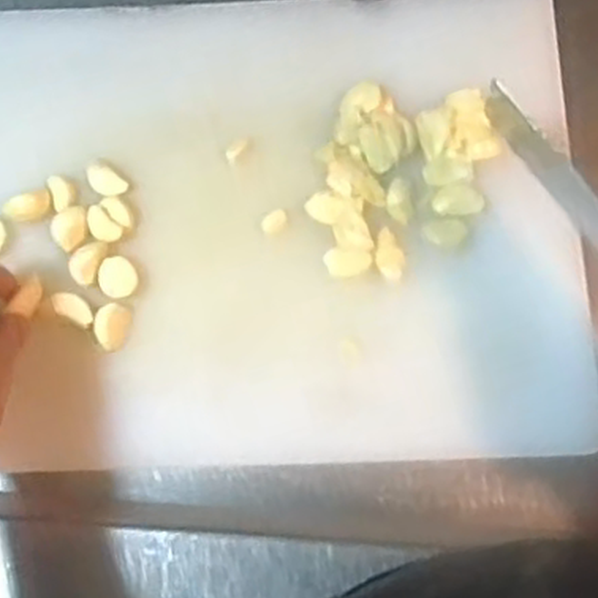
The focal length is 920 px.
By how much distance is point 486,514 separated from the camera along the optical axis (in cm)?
54.5

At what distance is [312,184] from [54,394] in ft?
0.669

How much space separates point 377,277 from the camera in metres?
0.561

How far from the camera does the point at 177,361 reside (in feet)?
1.819

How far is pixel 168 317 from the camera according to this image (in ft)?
1.827

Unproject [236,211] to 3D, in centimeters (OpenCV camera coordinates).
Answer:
(-3.9, -5.5, 57.5)

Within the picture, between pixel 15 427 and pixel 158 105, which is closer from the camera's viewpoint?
pixel 15 427

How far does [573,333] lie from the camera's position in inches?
21.66

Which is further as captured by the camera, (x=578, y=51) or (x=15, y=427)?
(x=578, y=51)

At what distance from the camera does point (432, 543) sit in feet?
1.782

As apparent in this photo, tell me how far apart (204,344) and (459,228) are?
17.0cm

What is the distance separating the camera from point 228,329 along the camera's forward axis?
1.833 feet

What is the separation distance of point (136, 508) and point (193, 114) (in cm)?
24.9

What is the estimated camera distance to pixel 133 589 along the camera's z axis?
0.520m

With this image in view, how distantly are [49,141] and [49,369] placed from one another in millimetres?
153

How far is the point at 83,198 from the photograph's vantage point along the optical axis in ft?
1.870

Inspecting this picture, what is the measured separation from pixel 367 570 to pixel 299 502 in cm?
5.5

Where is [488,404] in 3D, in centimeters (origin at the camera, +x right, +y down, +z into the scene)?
(11.1, 6.2, 54.9)

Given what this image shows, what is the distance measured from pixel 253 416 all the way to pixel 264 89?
0.209m

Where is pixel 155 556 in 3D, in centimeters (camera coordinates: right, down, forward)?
(-8.2, 14.7, 52.4)
